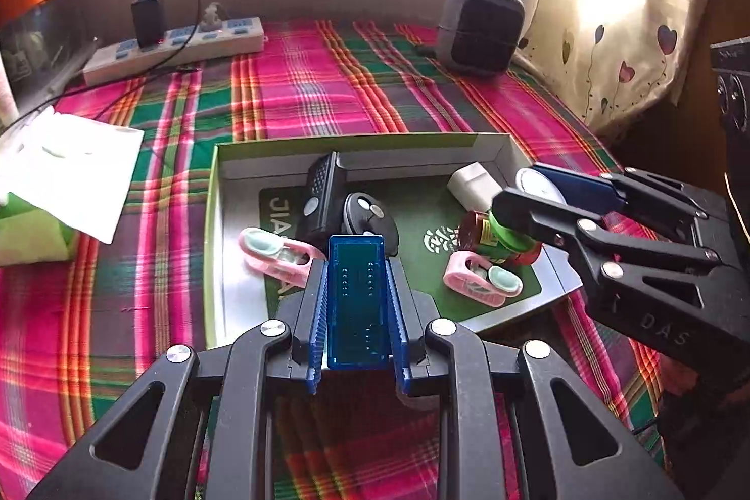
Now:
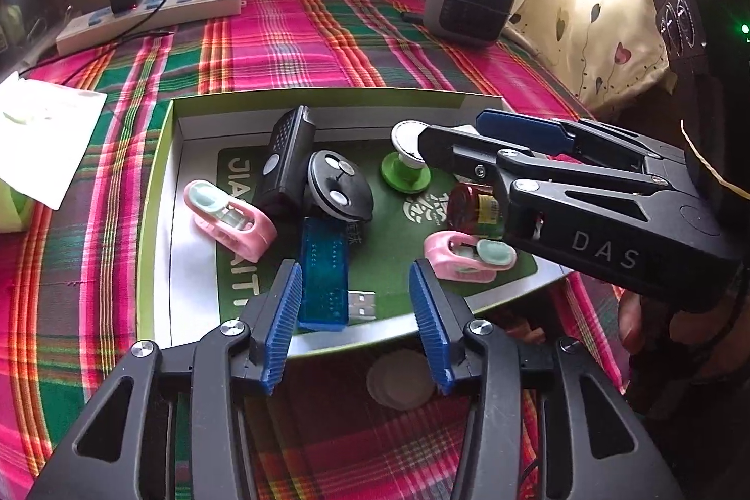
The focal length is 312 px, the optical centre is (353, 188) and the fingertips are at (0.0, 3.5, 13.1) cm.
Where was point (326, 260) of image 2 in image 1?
[363, 289]
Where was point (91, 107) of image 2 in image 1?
[129, 144]
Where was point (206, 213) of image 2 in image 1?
[264, 255]
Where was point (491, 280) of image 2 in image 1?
[501, 304]
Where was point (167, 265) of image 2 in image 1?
[221, 294]
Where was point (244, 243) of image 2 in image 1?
[302, 276]
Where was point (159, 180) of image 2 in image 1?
[212, 220]
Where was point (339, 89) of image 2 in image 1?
[367, 136]
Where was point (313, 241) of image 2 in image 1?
[343, 266]
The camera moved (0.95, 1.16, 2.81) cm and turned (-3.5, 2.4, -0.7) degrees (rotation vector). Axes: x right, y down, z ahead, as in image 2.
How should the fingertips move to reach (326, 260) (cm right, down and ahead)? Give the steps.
Same point in image 1: (363, 289)
Lens distortion: small
Corrected for the turn = (363, 289) rotated by (3.5, -2.4, 0.7) degrees = (349, 268)
Shift in x = 349 - 326 = 23 px
Pixels from centre = 349 - 353 = -4 px
Depth = (focal length * move right - pixels from centre * move ahead) / shift = (312 * 0.95 - (-4) * 2.81) / 23 = (296.4 - (-11.24)) / 23 = 307.64 / 23 = 13.4 cm
Right of the camera = (x - centre x) * depth / focal length = (326 - 353) * 13.4 / 312 = -1.2 cm
Down from the camera = (y - centre y) * depth / focal length = (260 - 188) * 13.4 / 312 = 3.1 cm
From the fingertips = (right, down, depth) - fingertips = (-1.2, 3.1, 13.4) - (0.0, 3.5, 13.1) = (-1.2, -0.4, 0.3) cm
Between the fingers? yes
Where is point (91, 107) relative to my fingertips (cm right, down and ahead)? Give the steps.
Same point in image 1: (129, 144)
Lens distortion: too large to triangulate
Depth ≈ 18.1 cm
Right of the camera ≈ -21.4 cm
Down from the camera ≈ -6.6 cm
From the fingertips = (right, down, depth) - fingertips = (-21.4, -6.6, 18.1) - (0.0, 3.5, 13.1) = (-21.4, -10.1, 5.0) cm
Between the fingers? no
